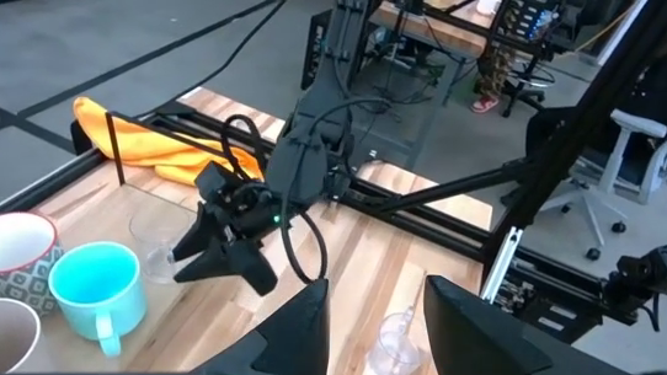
> Would a ruler show the blue mug located at x=95, y=274 as wider than 0.2 m? (yes/no)
No.
> Based on this photo, what's the distance between the blue mug located at x=95, y=274 and the white mug located at x=7, y=251?
0.086 m.
